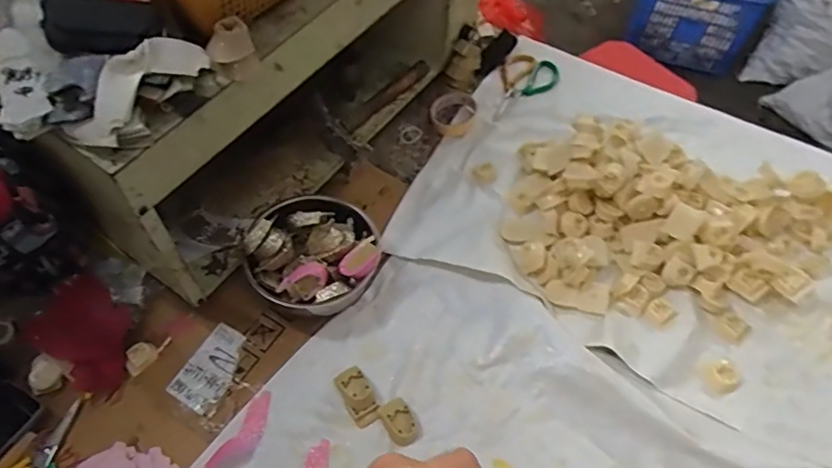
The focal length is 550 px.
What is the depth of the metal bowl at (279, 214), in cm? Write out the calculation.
Endpoints: (243, 267), (377, 267)
Real span ~ 19.3 cm
Apparent span = 377 - 243 = 134 px
Distance from the camera = focal length * real span / apparent span = 550 * 19.3 / 134 = 79.2 cm
